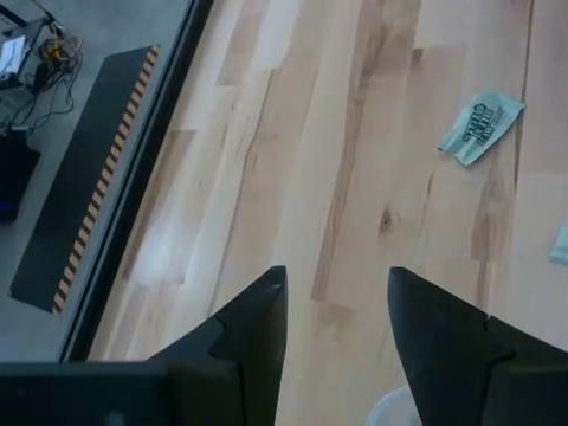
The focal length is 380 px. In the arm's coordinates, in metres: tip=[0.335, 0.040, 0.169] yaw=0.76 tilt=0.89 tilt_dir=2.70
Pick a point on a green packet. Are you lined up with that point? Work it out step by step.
Green packet: pixel (485, 120)
Where the gripper would land if lowered vertically: (427, 352)
Offset right in the picture: about 0.065 m
Offset up in the picture: about 0.149 m
Picture right, in the arm's axes = (cos(yaw), sin(yaw)) = (cos(0.76), sin(0.76)) = (0.725, 0.689)
Picture up, in the arm's axes = (-sin(yaw), cos(yaw)) = (-0.689, 0.725)
Move = offset right * picture right + offset up * picture up = 0.065 * (0.725, 0.689) + 0.149 * (-0.689, 0.725) = (-0.056, 0.153) m
Target = tip + move = (0.335, 0.040) + (-0.056, 0.153) = (0.279, 0.193) m
Distance to move = sqrt((-0.056)^2 + 0.153^2) = 0.163 m
Lined up (within 0.02 m)? 0.163 >= 0.02, so no
